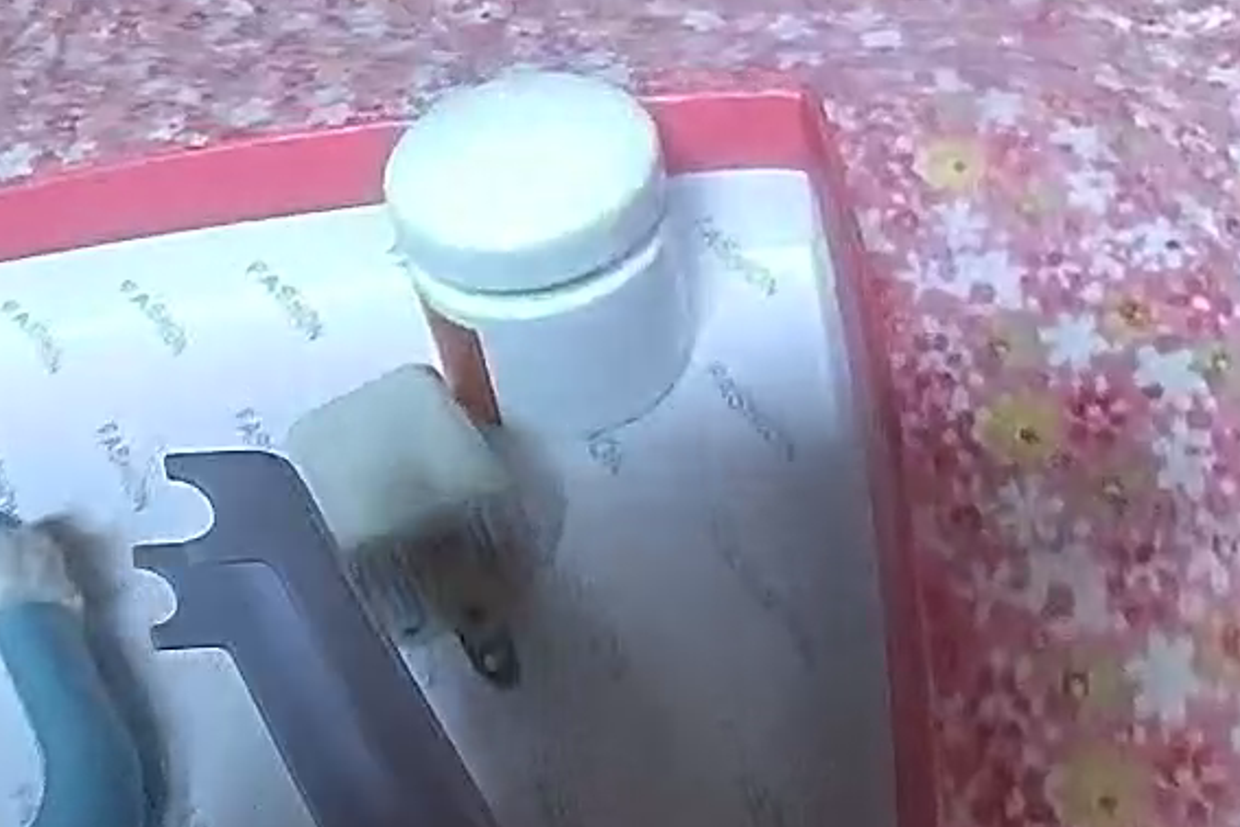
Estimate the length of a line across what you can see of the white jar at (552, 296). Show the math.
Real size: about 5.6 cm
Opposite edges: (500, 76), (585, 434)
Apparent size = sqrt((585 - 500)^2 + (434 - 76)^2) = 368 px
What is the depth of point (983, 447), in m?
0.19
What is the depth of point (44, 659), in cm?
18.8
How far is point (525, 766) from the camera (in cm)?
18.2
